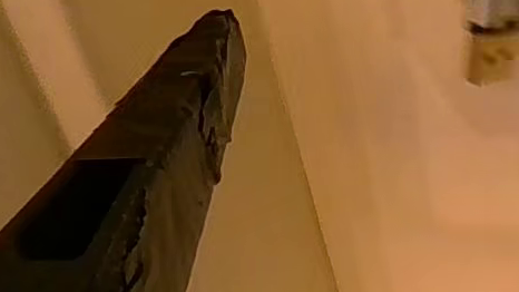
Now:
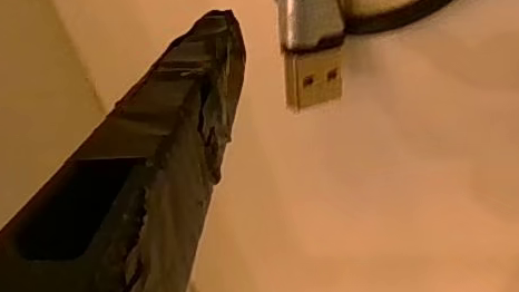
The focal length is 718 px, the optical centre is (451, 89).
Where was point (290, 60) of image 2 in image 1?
[475, 39]
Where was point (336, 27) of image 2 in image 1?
out of view
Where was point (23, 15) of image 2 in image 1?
out of view
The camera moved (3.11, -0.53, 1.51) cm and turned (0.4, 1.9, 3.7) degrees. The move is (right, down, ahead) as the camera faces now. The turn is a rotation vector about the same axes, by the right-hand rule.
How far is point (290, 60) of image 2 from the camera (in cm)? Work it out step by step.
Match in image 1: (475, 39)
Lens distortion: small
Without the rotation = (475, 39) rotated by (-0.4, -1.9, -3.7) degrees = (448, 43)
Parallax in x = 448 - 290 = 158 px
Pixels from centre = 448 - 451 = -3 px
Depth = (focal length * move right - pixels from centre * move ahead) / parallax = (718 * 3.11 - (-3) * 1.51) / 158 = (2232.98 - (-4.53)) / 158 = 2237.51 / 158 = 14.2 cm
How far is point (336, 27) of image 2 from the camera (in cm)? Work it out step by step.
Match in image 1: out of view, so can't triangulate
Depth ≈ 14.9 cm
